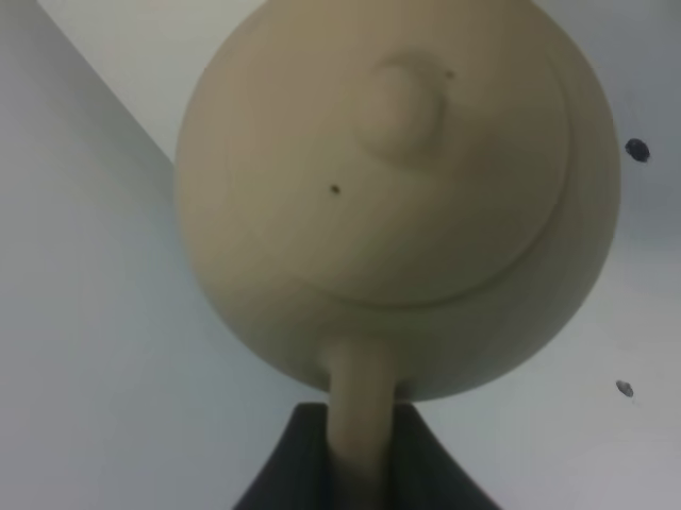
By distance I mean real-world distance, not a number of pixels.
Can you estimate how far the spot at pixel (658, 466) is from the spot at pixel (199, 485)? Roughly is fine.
approx 27 centimetres
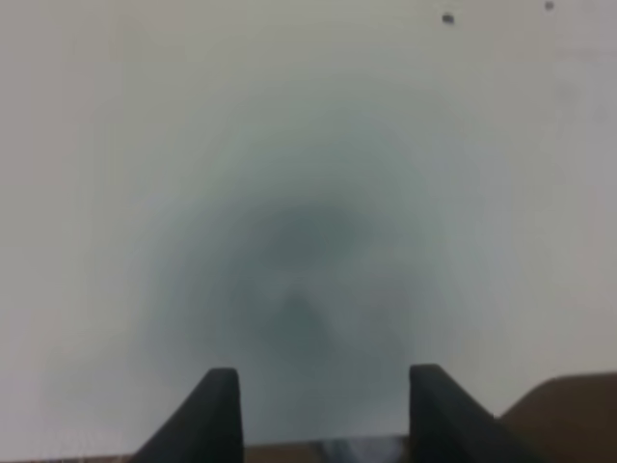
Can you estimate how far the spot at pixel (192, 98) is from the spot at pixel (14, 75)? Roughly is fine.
approx 12 centimetres
